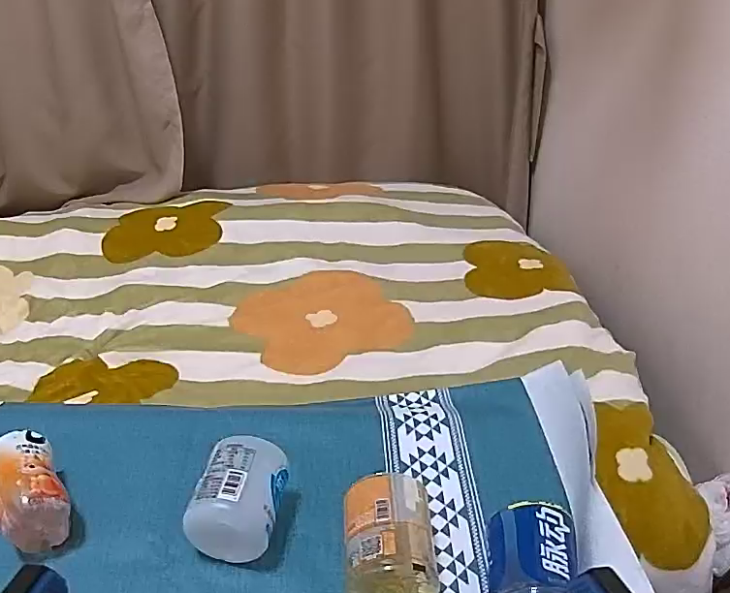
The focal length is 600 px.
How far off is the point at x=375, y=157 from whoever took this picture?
1.588 m
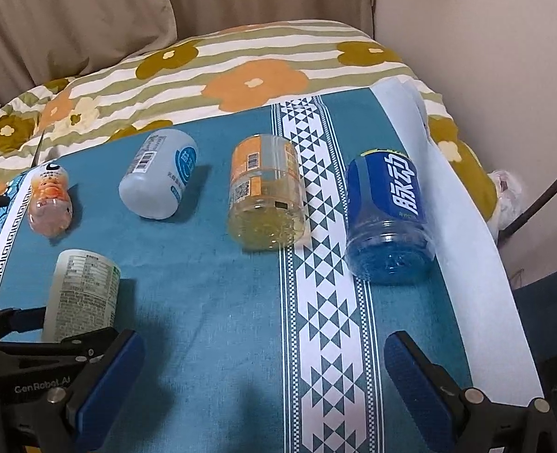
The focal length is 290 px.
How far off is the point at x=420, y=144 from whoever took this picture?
0.235 m
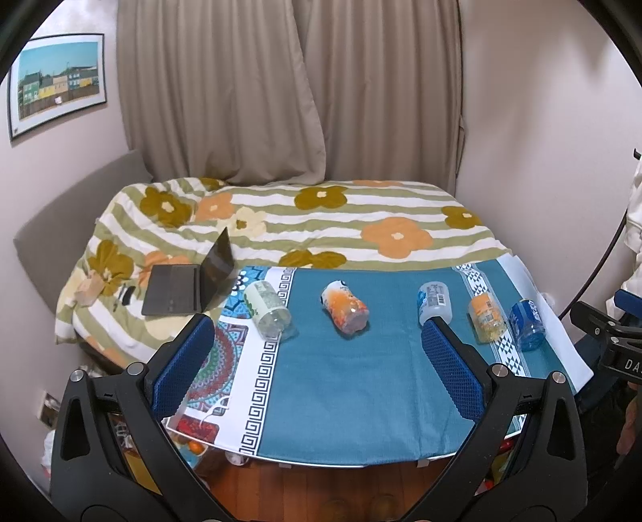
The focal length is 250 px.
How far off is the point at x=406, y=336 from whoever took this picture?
0.401 m
